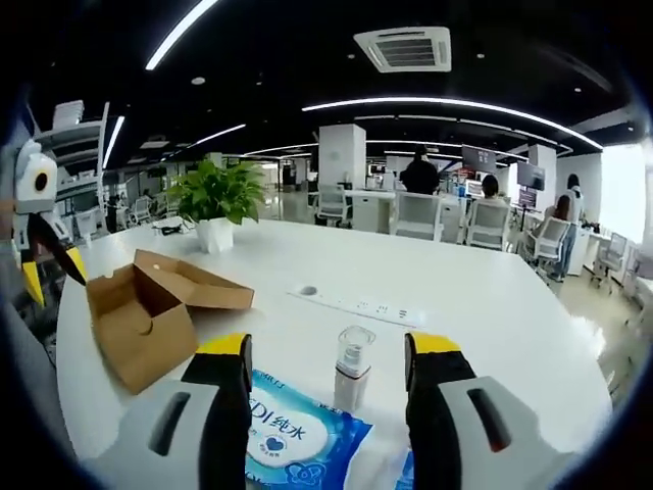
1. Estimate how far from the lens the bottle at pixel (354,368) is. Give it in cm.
16.7 cm
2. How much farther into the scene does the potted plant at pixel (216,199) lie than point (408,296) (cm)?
18.2 cm
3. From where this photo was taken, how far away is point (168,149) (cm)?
500.5 cm
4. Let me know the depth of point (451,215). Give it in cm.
251.5 cm
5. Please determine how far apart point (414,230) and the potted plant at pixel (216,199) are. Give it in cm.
178.5 cm
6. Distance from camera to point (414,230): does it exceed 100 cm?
Yes
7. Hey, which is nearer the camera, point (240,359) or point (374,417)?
Point (240,359)
